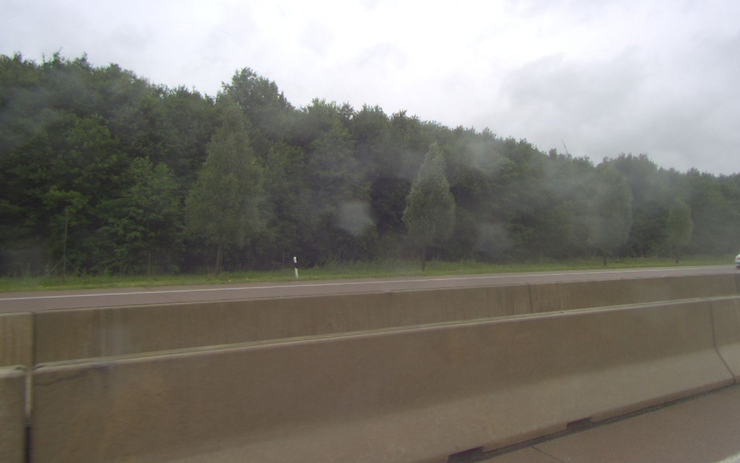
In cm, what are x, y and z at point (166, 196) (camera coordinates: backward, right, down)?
(-3755, -1538, -253)

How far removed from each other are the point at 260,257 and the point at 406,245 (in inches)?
704

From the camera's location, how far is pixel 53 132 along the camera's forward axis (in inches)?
1417

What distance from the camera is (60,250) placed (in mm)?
35378

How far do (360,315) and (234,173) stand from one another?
88.6ft

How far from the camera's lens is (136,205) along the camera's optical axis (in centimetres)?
3570

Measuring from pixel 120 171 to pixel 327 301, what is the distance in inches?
1454

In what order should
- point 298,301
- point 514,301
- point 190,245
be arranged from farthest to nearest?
point 190,245 > point 514,301 > point 298,301

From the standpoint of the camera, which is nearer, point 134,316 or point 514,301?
point 134,316

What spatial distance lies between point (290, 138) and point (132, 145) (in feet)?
60.5

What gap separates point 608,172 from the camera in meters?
54.7

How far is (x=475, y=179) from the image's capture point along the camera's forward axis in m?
55.6

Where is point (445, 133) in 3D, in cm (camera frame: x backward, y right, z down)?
(-6692, 983, -1237)

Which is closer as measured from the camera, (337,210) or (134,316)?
(134,316)

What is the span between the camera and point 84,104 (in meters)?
39.2

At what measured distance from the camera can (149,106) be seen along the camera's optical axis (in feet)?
134

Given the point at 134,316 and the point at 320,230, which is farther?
the point at 320,230

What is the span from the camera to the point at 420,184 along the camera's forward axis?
133 feet

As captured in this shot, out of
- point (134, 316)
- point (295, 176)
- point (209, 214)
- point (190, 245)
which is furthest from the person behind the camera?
point (295, 176)

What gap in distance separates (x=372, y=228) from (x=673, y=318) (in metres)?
42.8

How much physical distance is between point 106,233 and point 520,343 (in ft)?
127

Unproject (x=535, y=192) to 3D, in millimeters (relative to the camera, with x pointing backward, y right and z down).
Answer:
(-59971, 19279, -4344)

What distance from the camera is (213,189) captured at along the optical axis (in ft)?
101
